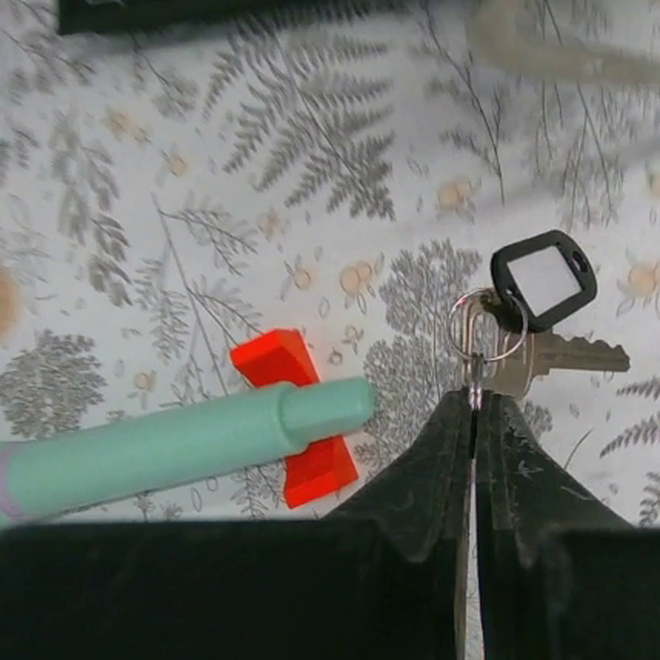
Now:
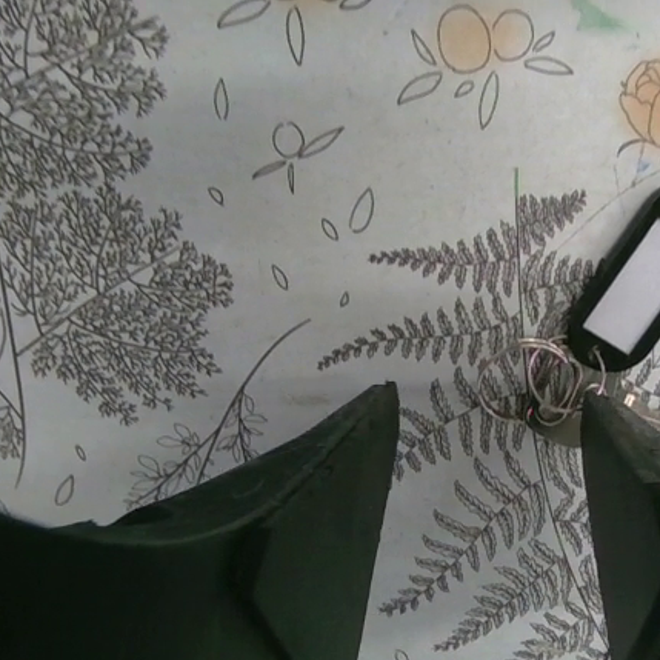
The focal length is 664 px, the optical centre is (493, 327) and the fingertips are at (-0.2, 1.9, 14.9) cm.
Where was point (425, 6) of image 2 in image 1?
[621, 270]
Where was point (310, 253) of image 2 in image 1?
[587, 395]
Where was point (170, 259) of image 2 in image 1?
[521, 410]
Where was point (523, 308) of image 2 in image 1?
out of view
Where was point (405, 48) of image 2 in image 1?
[615, 290]
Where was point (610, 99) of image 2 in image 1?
out of view
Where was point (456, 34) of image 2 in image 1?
[637, 278]
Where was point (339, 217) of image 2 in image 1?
[598, 375]
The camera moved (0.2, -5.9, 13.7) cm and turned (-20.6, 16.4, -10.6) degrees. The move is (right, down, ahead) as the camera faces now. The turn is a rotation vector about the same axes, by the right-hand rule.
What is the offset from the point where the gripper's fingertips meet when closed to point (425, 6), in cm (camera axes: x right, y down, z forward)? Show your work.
In image 1: (621, 270)
Lens distortion: small
Without the rotation = (621, 270) rotated by (20.6, -16.4, 10.6) degrees = (464, 23)
Shift in x = 464 - 425 = 39 px
Pixels from centre = 464 - 493 = -29 px
Depth = (focal length × move right - pixels from centre × move ahead) / shift = (664 × 0.2 - (-29) × 13.7) / 39 = (132.8 - (-397.3)) / 39 = 530.1 / 39 = 13.6 cm
Right of the camera = (x - centre x) × depth / focal length = (425 - 493) × 13.6 / 664 = -1.4 cm
Down from the camera = (y - centre y) × depth / focal length = (6 - 327) × 13.6 / 664 = -6.6 cm
Offset = (right, down, depth) - fingertips = (-1.4, -6.6, 13.6) - (-0.2, 1.9, 14.9) = (-1.2, -8.5, -1.3) cm
Is that point where the fingertips would close? no
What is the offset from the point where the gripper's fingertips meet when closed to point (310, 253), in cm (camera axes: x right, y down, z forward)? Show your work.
In image 1: (587, 395)
Lens distortion: small
Without the rotation = (587, 395) rotated by (20.6, -16.4, 10.6) degrees = (403, 150)
Shift in y = 150 - 253 = -103 px
Pixels from centre = 150 - 327 = -177 px
Depth = (focal length × move down - pixels from centre × move ahead) / shift = (664 × (-5.9) - (-177) × 13.7) / (-103) = (-3917.6 - (-2424.9)) / (-103) = -1492.7 / (-103) = 14.5 cm
Right of the camera = (x - centre x) × depth / focal length = (310 - 493) × 14.5 / 664 = -4.0 cm
Down from the camera = (y - centre y) × depth / focal length = (253 - 327) × 14.5 / 664 = -1.6 cm
Offset = (right, down, depth) - fingertips = (-4.0, -1.6, 14.5) - (-0.2, 1.9, 14.9) = (-3.8, -3.5, -0.4) cm
Is that point where the fingertips would close? no
